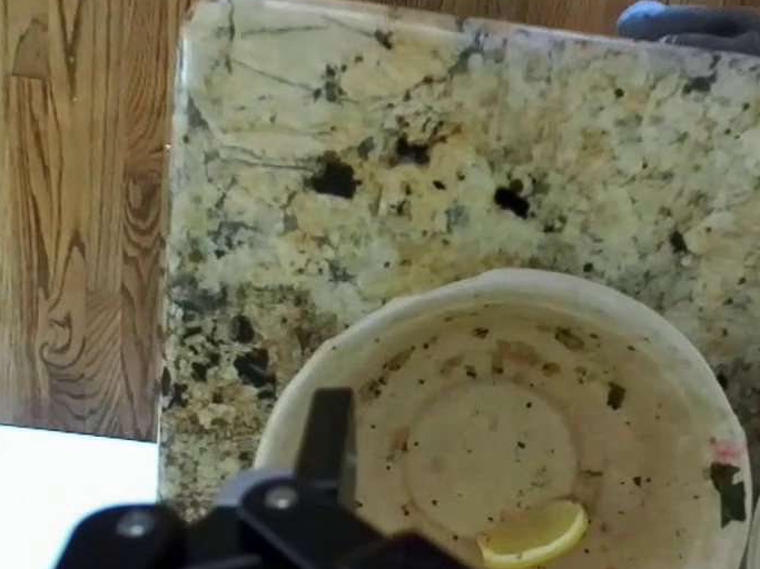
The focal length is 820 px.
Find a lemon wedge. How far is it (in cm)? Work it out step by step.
Location: (533, 537)
Edge pixels: (481, 554), (586, 520)
Size in the image = sqrt((586 - 481)**2 + (554 - 520)**2) = 110 px
Physical size ~ 5.3 cm
Depth = focal length * physical size / size in the image = 820 * 5.3 / 110 = 39.5 cm
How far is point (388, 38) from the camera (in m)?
0.34
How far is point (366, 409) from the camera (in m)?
0.38
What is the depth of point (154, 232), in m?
1.28
